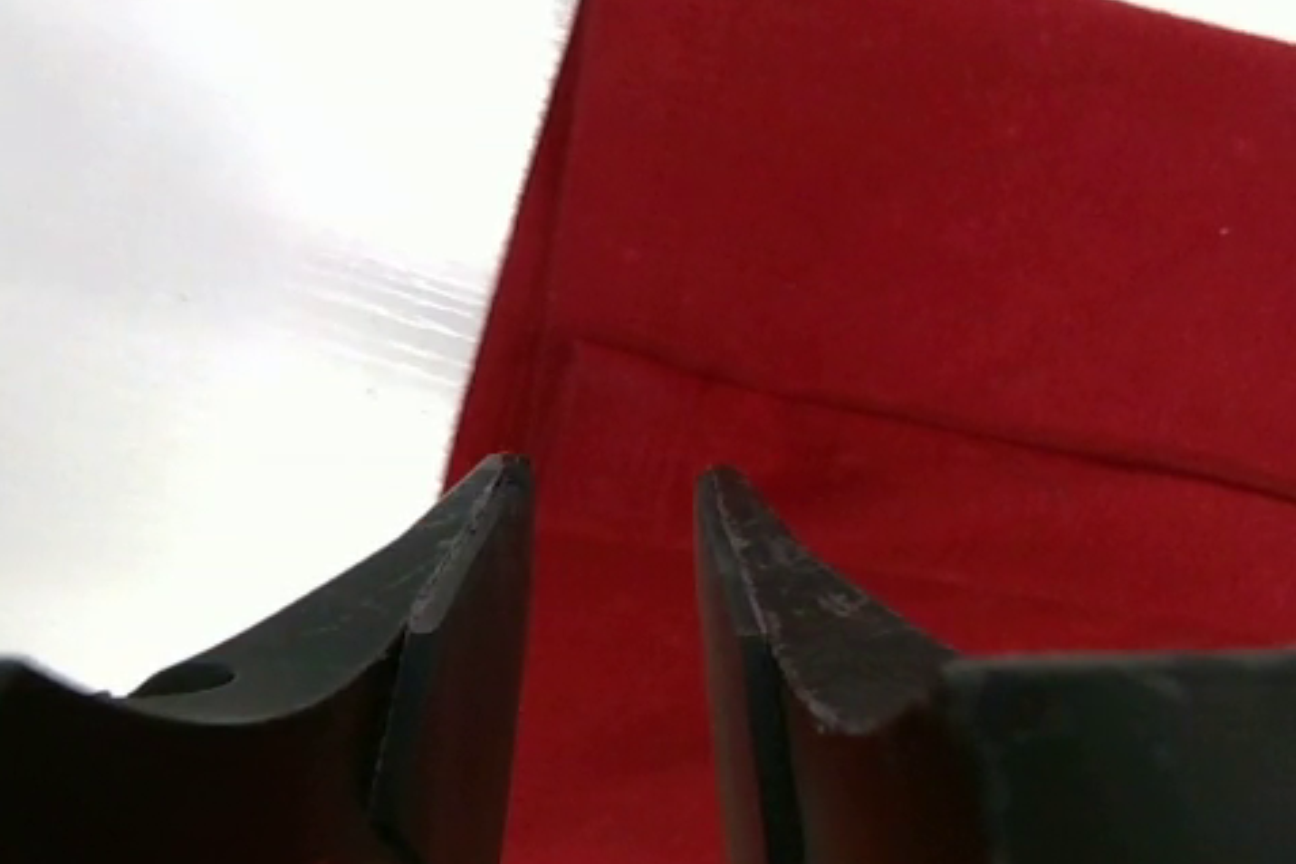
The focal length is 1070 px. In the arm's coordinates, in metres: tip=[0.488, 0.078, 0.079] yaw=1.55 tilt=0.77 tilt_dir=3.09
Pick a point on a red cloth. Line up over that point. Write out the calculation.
Red cloth: at (1099, 316)
Where the gripper would land: (620, 414)
Offset right in the picture ≈ 0.092 m
Offset up in the picture ≈ 0.017 m
Picture right, in the arm's axes = (cos(yaw), sin(yaw)) = (cos(1.55), sin(1.55)) = (0.021, 1.000)
Picture up, in the arm's axes = (-sin(yaw), cos(yaw)) = (-1.000, 0.021)
Move = offset right * picture right + offset up * picture up = 0.092 * (0.021, 1.000) + 0.017 * (-1.000, 0.021) = (-0.015, 0.092) m
Goal = tip + move = (0.488, 0.078) + (-0.015, 0.092) = (0.473, 0.170) m
Distance to move = sqrt((-0.015)^2 + 0.092^2) = 0.093 m
Lined up to begin with (within 0.02 m)? 0.093 >= 0.02, so no
